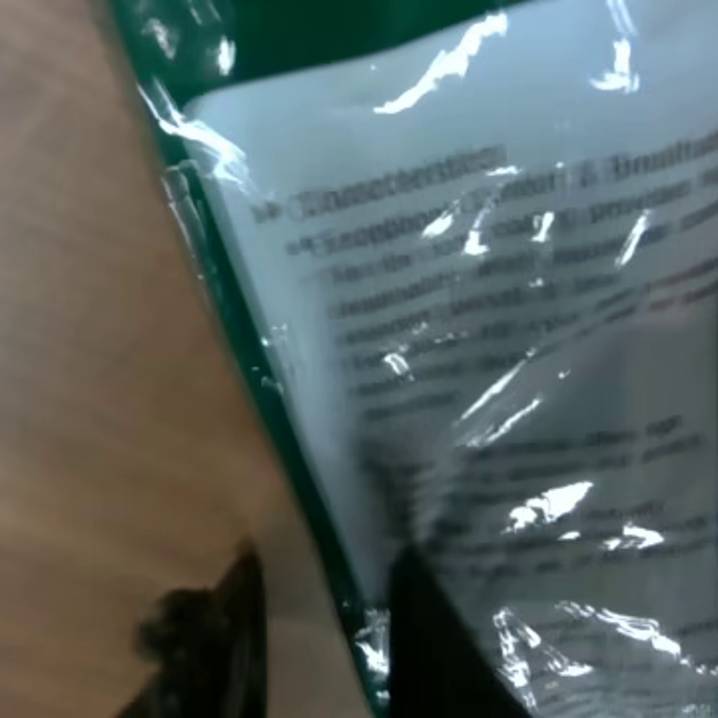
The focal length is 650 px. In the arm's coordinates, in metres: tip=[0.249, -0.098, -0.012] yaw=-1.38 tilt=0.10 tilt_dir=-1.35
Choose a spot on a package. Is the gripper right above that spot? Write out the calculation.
Package: pixel (457, 162)
Where the gripper would land: (325, 582)
Offset right in the picture ≈ 0.015 m
Offset up in the picture ≈ 0.060 m
Picture right, in the arm's axes = (cos(yaw), sin(yaw)) = (cos(-1.38), sin(-1.38)) = (0.190, -0.982)
Picture up, in the arm's axes = (-sin(yaw), cos(yaw)) = (0.982, 0.190)
Move = offset right × picture right + offset up × picture up = 0.015 × (0.190, -0.982) + 0.060 × (0.982, 0.190) = (0.062, -0.003) m
Target = tip + move = (0.249, -0.098) + (0.062, -0.003) = (0.311, -0.101) m
Distance to move = √(0.062² + (-0.003)²) = 0.062 m
Lined up (within 0.02 m)? 0.062 ≥ 0.02, so no
